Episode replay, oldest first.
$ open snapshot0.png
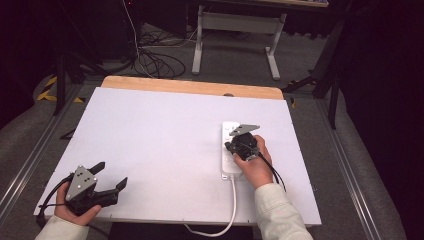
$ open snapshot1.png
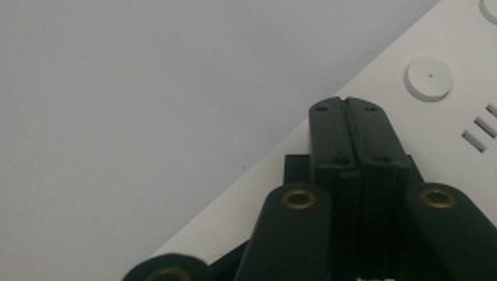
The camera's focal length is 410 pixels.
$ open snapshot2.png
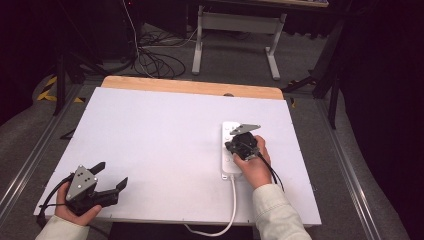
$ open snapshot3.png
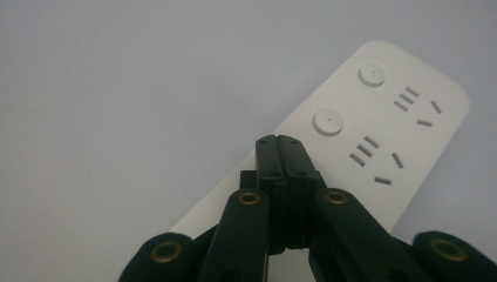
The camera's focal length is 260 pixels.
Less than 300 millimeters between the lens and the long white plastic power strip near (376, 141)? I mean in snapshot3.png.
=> Yes
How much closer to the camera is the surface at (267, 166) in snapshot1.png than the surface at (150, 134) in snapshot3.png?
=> 63 millimeters
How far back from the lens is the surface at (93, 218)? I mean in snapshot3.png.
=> 132 millimeters
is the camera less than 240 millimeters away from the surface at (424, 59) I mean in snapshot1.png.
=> Yes
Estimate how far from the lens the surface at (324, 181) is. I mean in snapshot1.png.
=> 75 millimeters
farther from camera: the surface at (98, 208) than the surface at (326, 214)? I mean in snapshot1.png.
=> Yes
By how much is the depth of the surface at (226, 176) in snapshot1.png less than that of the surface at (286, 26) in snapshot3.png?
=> 57 millimeters
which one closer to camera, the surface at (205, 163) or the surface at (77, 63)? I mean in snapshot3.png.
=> The surface at (205, 163)
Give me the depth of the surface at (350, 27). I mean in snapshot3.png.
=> 205 millimeters
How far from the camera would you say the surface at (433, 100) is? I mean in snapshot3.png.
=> 138 millimeters
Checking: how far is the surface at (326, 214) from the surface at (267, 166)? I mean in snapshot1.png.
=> 27 millimeters
